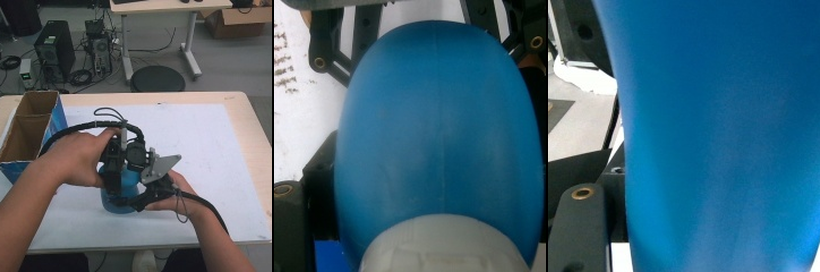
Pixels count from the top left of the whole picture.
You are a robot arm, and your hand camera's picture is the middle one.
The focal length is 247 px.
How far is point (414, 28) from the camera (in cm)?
7.9
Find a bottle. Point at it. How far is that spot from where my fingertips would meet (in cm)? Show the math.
Where the fingertips would meet: pixel (419, 152), depth ≈ 11.4 cm
Bottle: pixel (436, 126), depth ≈ 6.5 cm
Ahead = object depth − fingertip depth = 6.5 − 11.4 = -4.9 cm
Right of the fingertips ≈ 0.0 cm
Down from the fingertips ≈ -1.0 cm
Straight-line distance = √(ahead² + right² + down²) = √((-4.9)² + 0.0² + (-1.0)²) = 5.0 cm
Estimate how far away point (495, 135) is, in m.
0.065
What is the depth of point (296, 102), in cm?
27.3
